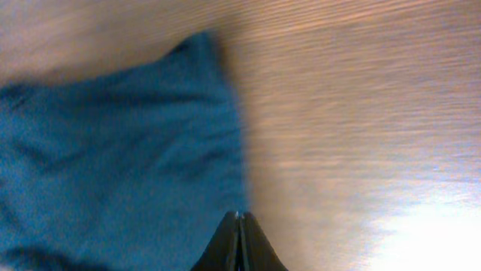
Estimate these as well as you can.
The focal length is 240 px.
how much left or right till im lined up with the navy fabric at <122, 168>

5in to the left, roughly.

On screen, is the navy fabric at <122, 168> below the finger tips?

No.

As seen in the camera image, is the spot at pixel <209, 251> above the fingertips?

No.

